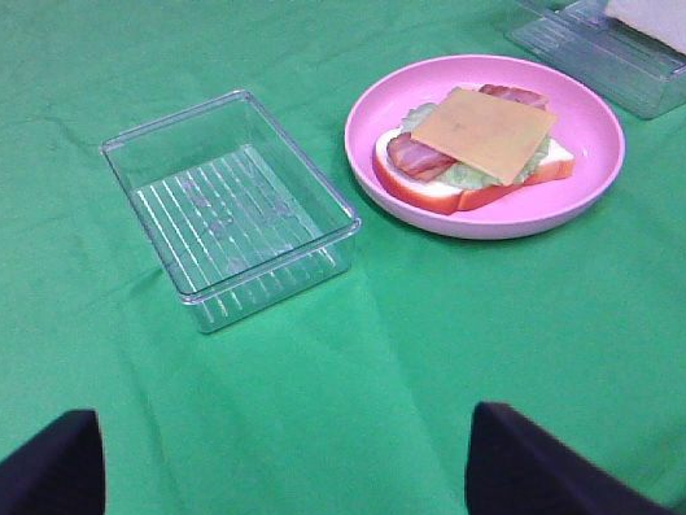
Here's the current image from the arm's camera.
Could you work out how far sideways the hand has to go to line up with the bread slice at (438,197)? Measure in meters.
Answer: It's 0.122 m right.
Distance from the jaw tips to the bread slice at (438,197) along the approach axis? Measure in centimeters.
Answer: Approximately 36.5 cm.
